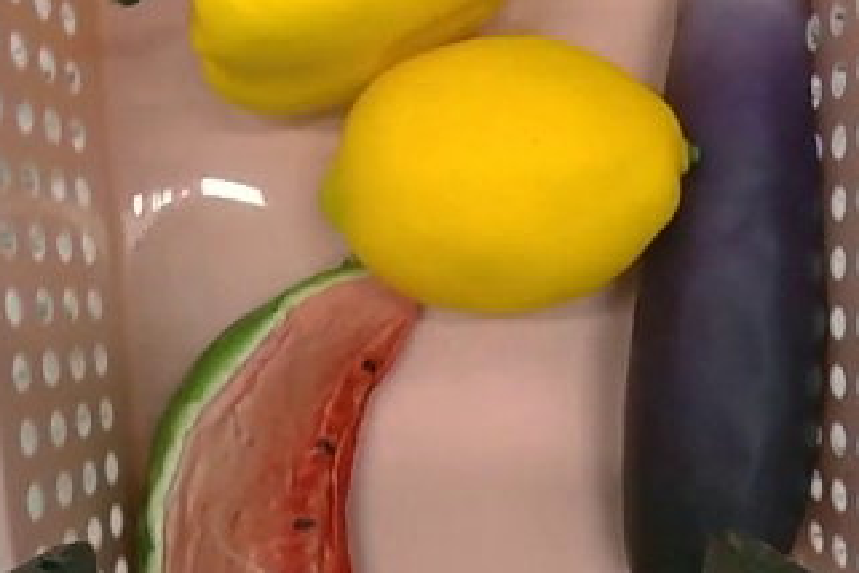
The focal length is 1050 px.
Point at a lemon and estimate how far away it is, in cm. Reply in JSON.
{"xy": [507, 172], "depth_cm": 23.9}
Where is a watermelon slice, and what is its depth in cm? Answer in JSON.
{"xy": [266, 520], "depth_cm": 28.6}
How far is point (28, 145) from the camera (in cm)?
24.7
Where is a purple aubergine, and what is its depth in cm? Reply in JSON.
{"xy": [734, 293], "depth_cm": 25.9}
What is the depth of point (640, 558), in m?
0.285
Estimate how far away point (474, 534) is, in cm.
30.9
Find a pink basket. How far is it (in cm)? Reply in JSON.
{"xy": [12, 188], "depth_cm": 23.8}
